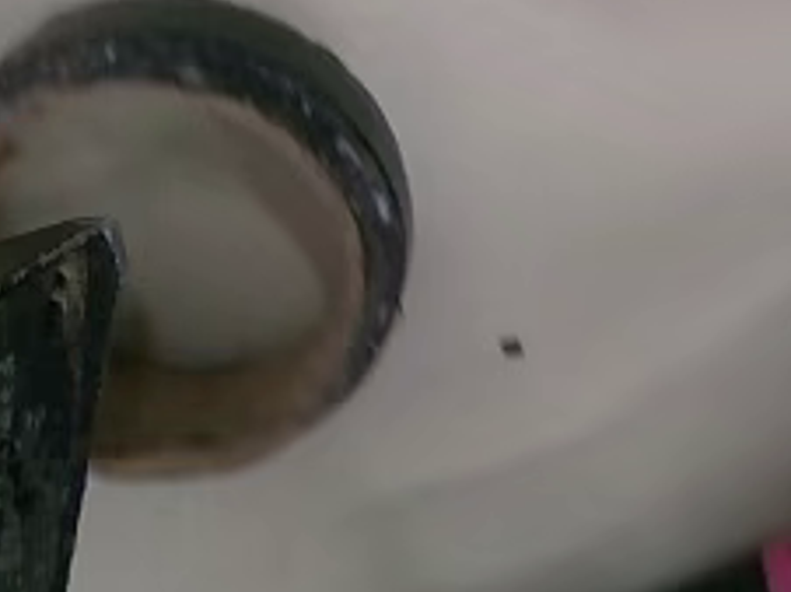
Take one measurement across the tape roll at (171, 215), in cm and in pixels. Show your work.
True size ≈ 3.7 cm
Edges: (13, 49), (346, 399)
Apparent size = √((346 - 13)² + (399 - 49)²) = 483 px
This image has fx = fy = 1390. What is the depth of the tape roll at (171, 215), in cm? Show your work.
Distance = focal length × true size / apparent size = 1390 × 3.7 / 483 = 10.6 cm
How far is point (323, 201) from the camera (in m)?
0.103
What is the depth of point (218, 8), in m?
0.103
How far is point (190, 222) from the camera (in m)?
0.108
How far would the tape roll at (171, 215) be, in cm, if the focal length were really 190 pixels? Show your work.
Distance = focal length × true size / apparent size = 190 × 3.7 / 483 = 1.5 cm
